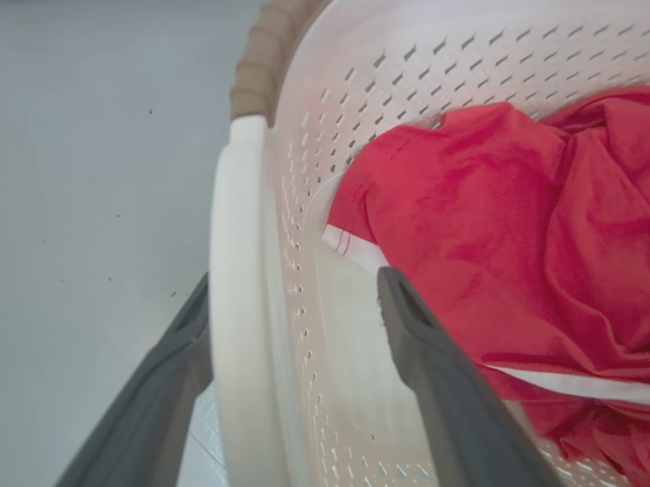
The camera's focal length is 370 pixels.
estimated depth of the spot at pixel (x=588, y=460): 19 centimeters
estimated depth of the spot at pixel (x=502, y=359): 19 centimeters
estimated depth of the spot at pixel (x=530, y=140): 19 centimeters
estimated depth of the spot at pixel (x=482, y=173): 20 centimeters
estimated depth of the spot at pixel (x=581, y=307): 18 centimeters
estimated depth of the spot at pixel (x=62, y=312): 25 centimeters
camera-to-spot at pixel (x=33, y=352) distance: 24 centimeters
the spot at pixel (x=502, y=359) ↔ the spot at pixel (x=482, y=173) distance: 10 centimeters
